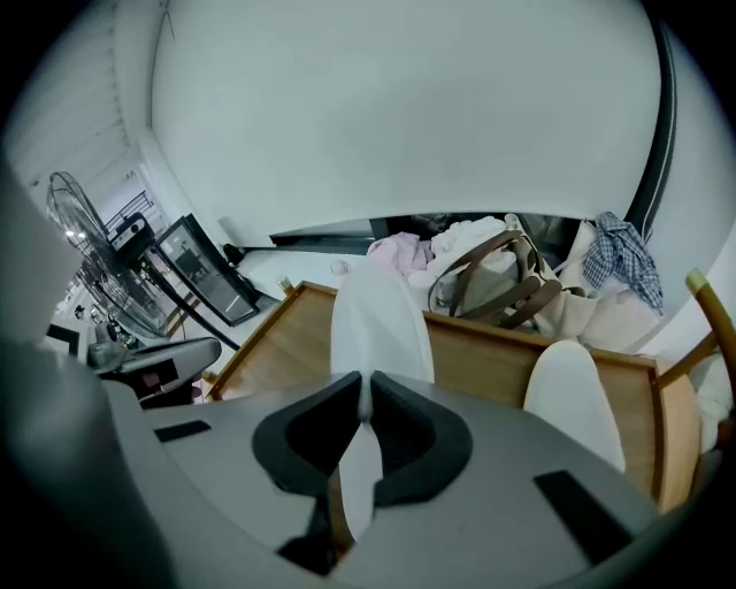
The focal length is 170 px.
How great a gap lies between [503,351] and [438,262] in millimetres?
332

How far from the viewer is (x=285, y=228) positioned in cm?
83.2

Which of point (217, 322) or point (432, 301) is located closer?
point (432, 301)

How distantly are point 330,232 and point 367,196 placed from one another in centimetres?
60.8

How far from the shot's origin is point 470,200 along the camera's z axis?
1.408ft

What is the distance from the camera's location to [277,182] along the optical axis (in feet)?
2.02

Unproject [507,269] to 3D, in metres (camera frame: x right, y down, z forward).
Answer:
(0.327, -0.051, 0.347)

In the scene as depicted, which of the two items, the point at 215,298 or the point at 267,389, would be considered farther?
the point at 215,298

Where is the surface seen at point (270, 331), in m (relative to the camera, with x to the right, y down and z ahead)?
(-0.180, 0.074, 0.287)

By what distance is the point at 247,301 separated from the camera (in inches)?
62.33

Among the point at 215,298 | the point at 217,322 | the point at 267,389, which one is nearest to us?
the point at 267,389

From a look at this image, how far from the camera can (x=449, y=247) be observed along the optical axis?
46.1 cm

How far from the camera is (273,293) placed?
1350 millimetres

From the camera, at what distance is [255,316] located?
1.56m

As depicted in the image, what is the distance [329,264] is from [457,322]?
2.758 feet

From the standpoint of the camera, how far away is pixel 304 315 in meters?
0.30

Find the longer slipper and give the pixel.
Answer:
(380, 322)

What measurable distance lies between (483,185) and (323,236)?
94.5 cm
